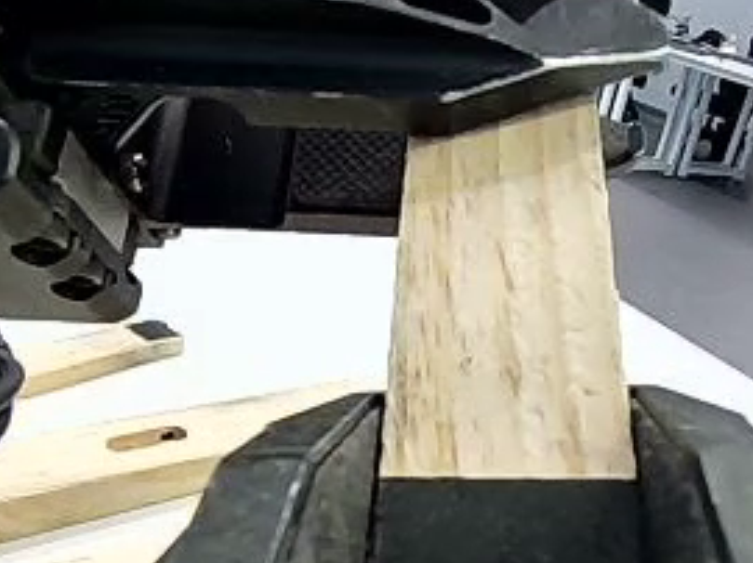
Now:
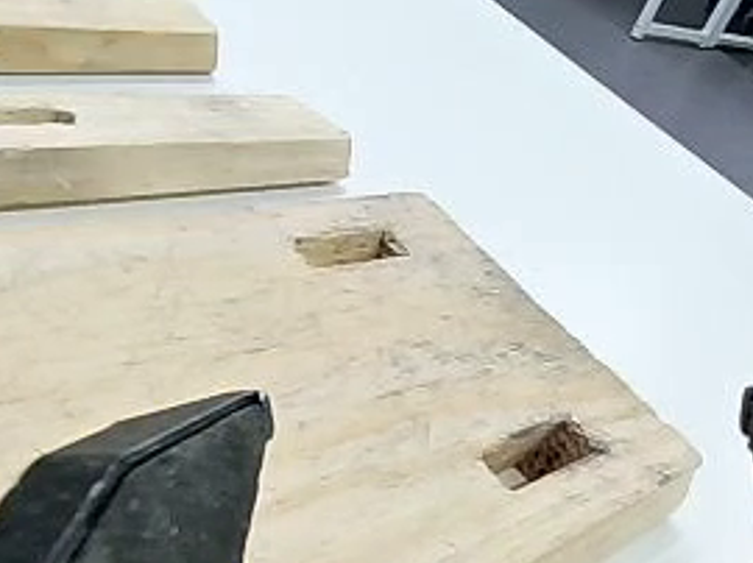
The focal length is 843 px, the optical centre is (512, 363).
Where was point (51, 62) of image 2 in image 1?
hidden
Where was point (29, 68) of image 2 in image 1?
hidden
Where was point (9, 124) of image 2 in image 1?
hidden
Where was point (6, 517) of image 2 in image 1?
on the gripper
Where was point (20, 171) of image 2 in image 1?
out of view
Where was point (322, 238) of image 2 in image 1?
out of view
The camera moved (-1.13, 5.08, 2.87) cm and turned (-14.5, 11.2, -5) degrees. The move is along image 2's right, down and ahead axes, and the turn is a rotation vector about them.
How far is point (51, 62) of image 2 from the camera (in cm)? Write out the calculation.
Match in image 1: hidden, so can't triangulate
Estimated depth ≈ 29.7 cm
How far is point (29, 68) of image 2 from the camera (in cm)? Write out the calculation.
Match in image 1: hidden, so can't triangulate
Estimated depth ≈ 29.3 cm
